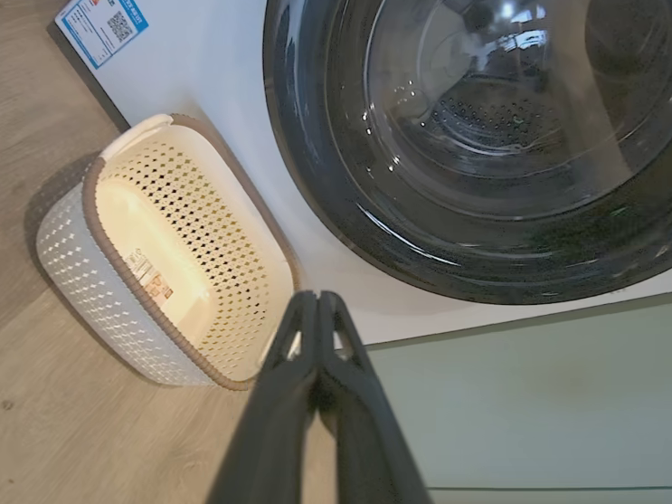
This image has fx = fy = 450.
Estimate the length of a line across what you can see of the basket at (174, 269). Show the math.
True size ≈ 24.7 cm
Opposite edges: (104, 340), (254, 190)
Size in pixels = sqrt((254 - 104)^2 + (340 - 190)^2) = 212 px
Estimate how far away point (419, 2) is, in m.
0.413
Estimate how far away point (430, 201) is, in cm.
49.5
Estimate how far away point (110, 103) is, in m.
0.603
